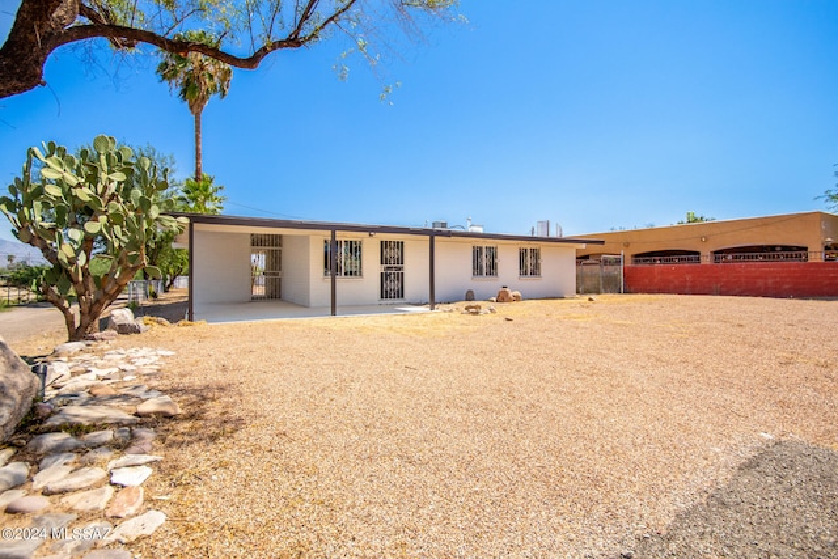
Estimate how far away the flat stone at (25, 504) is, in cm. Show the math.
Endpoints: (5, 507), (50, 502)
True span ≈ 25.0 cm
Apparent span = √((50 − 5)² + (507 − 502)²) = 45 px
Focal length ≈ 390 px
Depth = focal length × true span / apparent span = 390 × 25.0 / 45 = 216.7 cm
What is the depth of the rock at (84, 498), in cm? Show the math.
Endpoints: (62, 505), (114, 491)
True span ≈ 31.1 cm
Apparent span = √((114 − 62)² + (505 − 491)²) = 54 px
Depth = focal length × true span / apparent span = 390 × 31.1 / 54 = 224.6 cm
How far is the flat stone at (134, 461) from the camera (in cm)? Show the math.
Endpoints: (107, 465), (162, 457)
True span ≈ 38.4 cm
Apparent span = √((162 − 107)² + (465 − 457)²) = 56 px
Depth = focal length × true span / apparent span = 390 × 38.4 / 56 = 267.4 cm
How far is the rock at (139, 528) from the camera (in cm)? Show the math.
Endpoints: (105, 541), (166, 515)
True span ≈ 33.9 cm
Apparent span = √((166 − 105)² + (541 − 515)²) = 66 px
Depth = focal length × true span / apparent span = 390 × 33.9 / 66 = 200.3 cm
